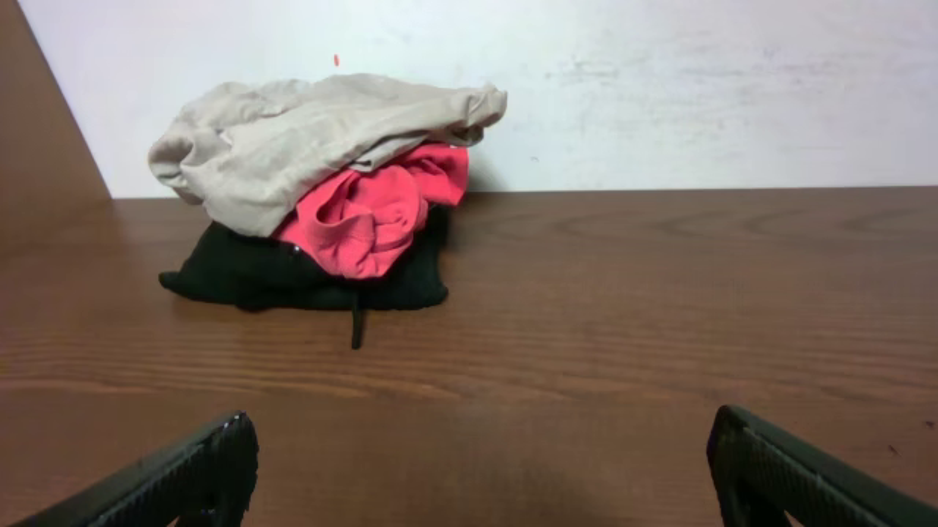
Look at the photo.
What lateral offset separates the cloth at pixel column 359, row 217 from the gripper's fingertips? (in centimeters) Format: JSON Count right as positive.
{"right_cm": -8.2}
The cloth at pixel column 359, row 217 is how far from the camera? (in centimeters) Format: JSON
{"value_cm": 34.6}
